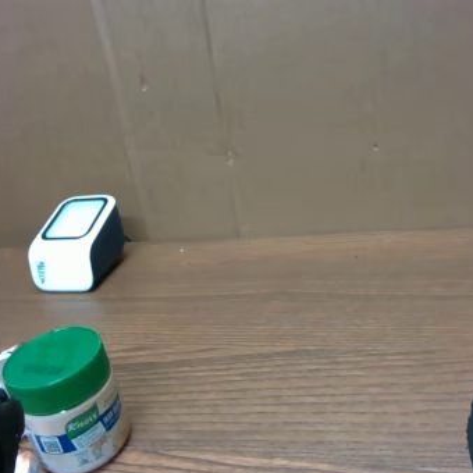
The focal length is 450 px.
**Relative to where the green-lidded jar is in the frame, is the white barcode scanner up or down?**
up

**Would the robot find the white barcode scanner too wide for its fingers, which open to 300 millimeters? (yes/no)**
no

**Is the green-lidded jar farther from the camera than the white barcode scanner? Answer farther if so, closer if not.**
closer

